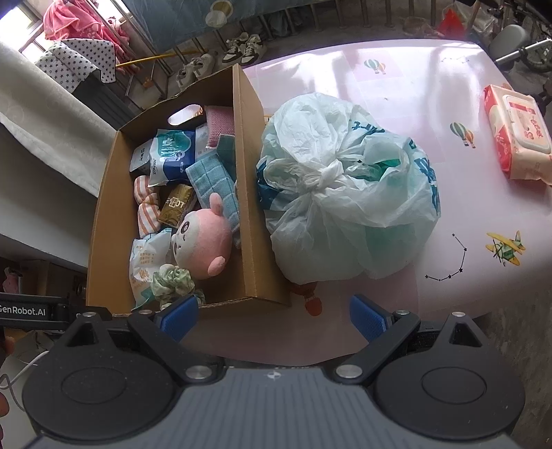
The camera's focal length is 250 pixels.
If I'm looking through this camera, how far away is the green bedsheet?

Not visible

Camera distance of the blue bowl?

Not found

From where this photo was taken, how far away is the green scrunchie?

Approx. 30.5 cm

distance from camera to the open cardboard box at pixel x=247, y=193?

Approx. 25.5 cm

